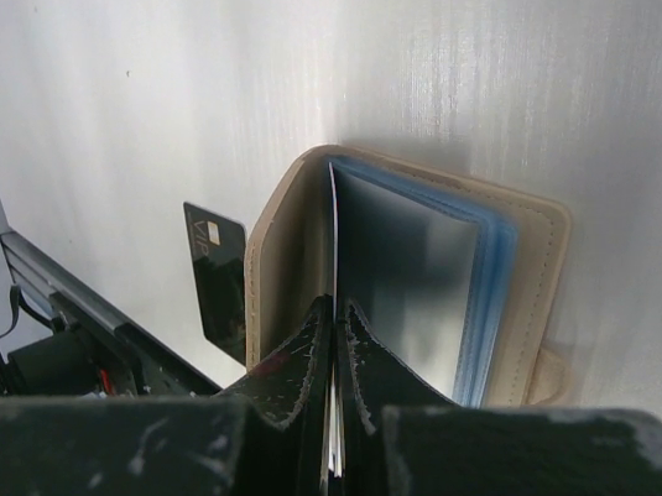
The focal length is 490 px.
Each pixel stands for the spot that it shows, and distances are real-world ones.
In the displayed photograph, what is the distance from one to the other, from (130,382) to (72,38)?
250 millimetres

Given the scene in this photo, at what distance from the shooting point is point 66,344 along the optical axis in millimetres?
431

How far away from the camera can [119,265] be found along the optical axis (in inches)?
14.08

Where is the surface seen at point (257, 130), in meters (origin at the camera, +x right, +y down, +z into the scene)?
(-0.028, -0.046, 0.190)

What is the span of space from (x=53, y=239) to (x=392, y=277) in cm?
43.2

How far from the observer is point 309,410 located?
0.071m

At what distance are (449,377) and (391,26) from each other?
0.340 ft

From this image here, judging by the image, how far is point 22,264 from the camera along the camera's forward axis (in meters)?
0.598

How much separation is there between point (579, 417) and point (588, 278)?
0.094 metres

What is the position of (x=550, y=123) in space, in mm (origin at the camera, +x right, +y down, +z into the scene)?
(51, -29, 110)

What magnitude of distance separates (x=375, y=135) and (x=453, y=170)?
0.095ft

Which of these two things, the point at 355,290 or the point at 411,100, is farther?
the point at 355,290

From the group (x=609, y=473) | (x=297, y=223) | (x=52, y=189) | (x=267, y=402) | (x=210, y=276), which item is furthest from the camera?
(x=52, y=189)

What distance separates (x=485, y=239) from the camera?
0.121 m

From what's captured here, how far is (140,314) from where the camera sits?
0.359 metres

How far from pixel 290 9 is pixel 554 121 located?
0.313 ft

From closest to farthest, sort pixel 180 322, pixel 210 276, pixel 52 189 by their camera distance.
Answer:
pixel 210 276, pixel 180 322, pixel 52 189

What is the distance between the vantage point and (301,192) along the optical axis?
15.0 cm

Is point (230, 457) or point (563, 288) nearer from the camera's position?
point (230, 457)

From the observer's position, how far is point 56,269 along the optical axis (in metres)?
0.495

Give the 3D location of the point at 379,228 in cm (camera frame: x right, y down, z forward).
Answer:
(1.4, -0.6, 14.4)

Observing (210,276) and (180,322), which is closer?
(210,276)

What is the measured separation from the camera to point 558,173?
0.112 meters
